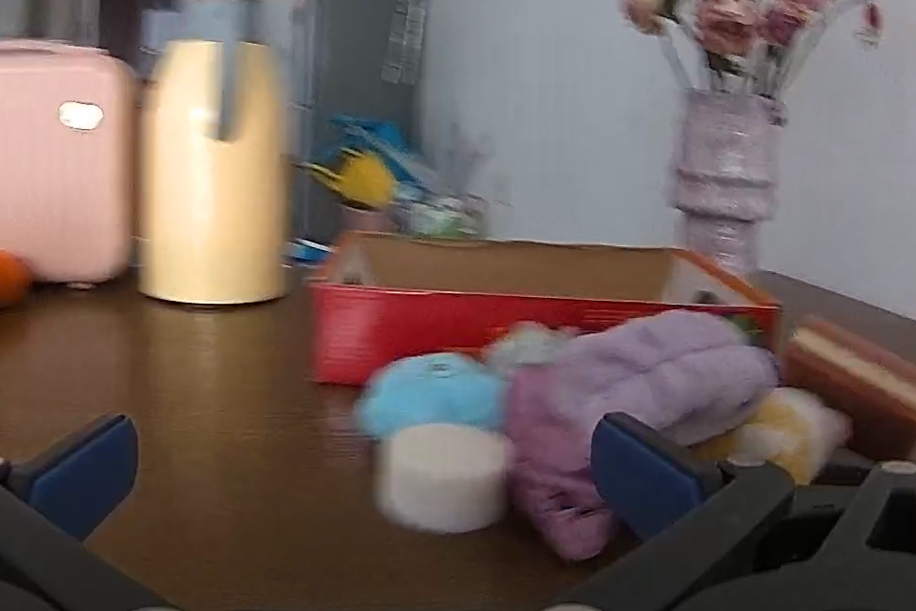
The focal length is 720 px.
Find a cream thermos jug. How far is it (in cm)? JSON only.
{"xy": [213, 158], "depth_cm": 62.6}
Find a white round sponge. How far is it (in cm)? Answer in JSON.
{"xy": [443, 478], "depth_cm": 29.8}
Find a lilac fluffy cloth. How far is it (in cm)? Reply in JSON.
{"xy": [657, 368], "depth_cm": 27.5}
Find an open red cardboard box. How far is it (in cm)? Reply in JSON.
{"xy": [371, 339], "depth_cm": 46.0}
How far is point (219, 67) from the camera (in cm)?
58.3
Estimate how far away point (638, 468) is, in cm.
11.4
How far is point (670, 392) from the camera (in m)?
0.264
